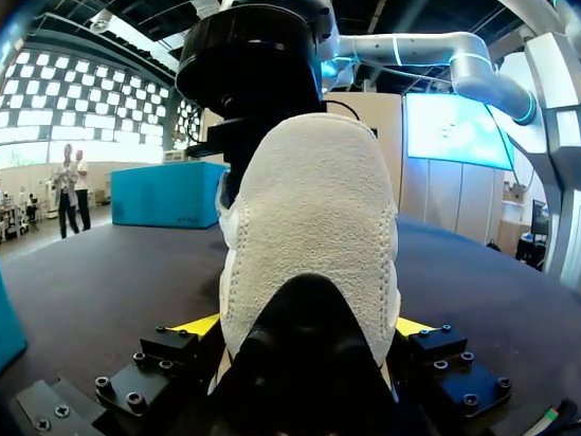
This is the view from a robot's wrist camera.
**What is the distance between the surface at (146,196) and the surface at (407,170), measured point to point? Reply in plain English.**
A string stretched from the surface at (146,196) to the surface at (407,170) would measure 227.2 cm.

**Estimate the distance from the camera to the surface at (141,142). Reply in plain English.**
The surface at (141,142) sits 463.9 cm from the camera.

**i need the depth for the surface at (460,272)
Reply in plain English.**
The camera sees the surface at (460,272) at a depth of 23.9 cm.

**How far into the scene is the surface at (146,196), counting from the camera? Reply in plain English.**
The depth of the surface at (146,196) is 44.3 cm.

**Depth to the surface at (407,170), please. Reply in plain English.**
The estimated depth of the surface at (407,170) from the camera is 205.4 cm.

